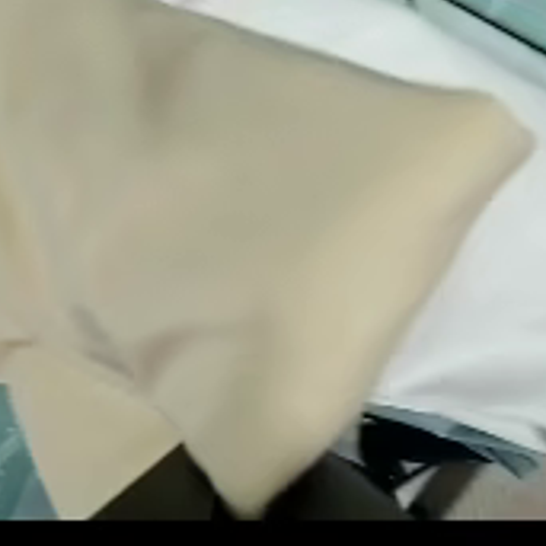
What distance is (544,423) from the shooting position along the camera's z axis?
1.466 feet

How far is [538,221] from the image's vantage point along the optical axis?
0.407m

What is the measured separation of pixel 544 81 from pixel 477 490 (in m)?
0.257

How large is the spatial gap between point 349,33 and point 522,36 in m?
0.091

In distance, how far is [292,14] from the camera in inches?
14.28

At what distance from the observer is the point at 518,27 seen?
1.259 ft

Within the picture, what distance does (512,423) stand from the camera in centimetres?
44.3

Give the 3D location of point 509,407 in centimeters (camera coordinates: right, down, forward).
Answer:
(13.9, 7.9, 43.6)

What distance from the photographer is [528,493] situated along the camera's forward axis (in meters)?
0.486

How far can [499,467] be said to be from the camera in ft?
1.561

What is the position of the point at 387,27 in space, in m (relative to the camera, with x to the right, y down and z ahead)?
(0.057, -0.123, 0.372)

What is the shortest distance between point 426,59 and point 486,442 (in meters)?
0.236

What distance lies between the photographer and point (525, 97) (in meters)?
0.392

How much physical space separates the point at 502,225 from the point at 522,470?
176 millimetres

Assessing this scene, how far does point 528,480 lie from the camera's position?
1.583 feet

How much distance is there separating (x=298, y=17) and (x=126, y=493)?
28.3 centimetres

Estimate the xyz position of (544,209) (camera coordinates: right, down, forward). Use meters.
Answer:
(0.147, -0.035, 0.407)

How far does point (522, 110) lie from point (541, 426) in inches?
7.45
